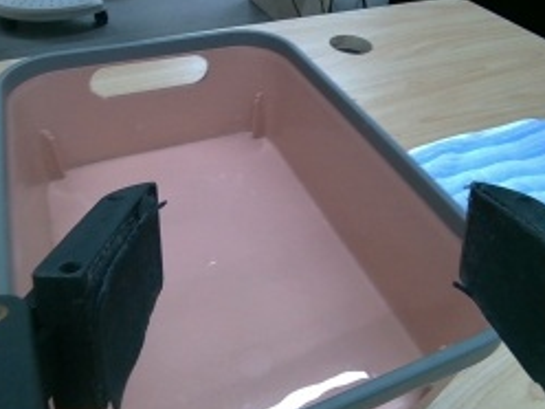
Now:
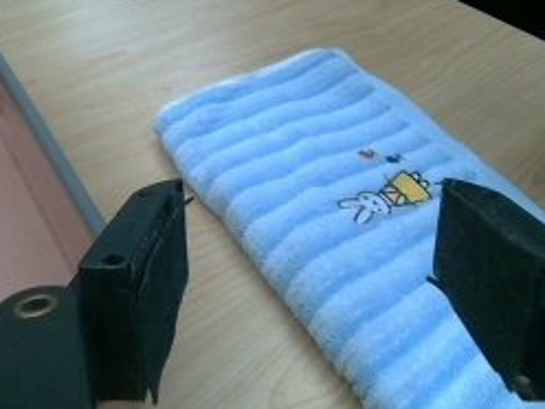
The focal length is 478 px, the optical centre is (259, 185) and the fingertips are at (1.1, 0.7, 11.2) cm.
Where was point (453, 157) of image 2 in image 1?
out of view
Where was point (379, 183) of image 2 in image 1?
out of view
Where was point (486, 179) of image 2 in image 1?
out of view
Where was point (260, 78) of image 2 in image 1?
[484, 137]
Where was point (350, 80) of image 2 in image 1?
out of view
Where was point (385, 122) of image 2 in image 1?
out of view
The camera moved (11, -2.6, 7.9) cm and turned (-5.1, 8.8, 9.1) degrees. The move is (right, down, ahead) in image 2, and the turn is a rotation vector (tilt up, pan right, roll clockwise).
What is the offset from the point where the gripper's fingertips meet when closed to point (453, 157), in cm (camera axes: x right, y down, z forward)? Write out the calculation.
Match in image 1: out of view, so can't triangulate
Depth by eye: about 28.4 cm
Right of the camera = (x - centre x) * depth / focal length = (453 - 259) * 28.4 / 478 = 11.5 cm
Down from the camera = (y - centre y) * depth / focal length = (157 - 185) * 28.4 / 478 = -1.7 cm
From the fingertips = (right, down, depth) - fingertips = (11.5, -1.7, 28.4) - (1.1, 0.7, 11.2) = (10.4, -2.4, 17.2) cm
Between the fingers? no
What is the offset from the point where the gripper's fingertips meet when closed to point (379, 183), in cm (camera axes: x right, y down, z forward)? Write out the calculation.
Match in image 1: out of view, so can't triangulate
Depth by eye: about 26.6 cm
Right of the camera = (x - centre x) * depth / focal length = (379 - 259) * 26.6 / 478 = 6.7 cm
Down from the camera = (y - centre y) * depth / focal length = (183 - 185) * 26.6 / 478 = -0.1 cm
From the fingertips = (right, down, depth) - fingertips = (6.7, -0.1, 26.6) - (1.1, 0.7, 11.2) = (5.6, -0.8, 15.4) cm
Between the fingers? no
